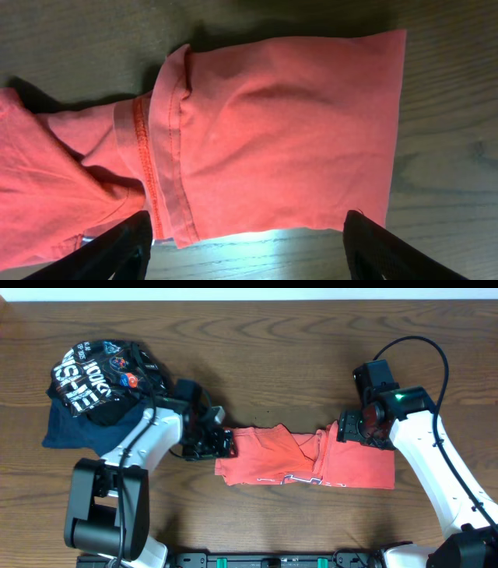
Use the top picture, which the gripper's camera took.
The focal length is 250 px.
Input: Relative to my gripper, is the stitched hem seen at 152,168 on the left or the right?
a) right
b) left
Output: b
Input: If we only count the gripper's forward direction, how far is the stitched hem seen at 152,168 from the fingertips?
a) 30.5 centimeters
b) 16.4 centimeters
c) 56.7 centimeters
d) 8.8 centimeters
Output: d
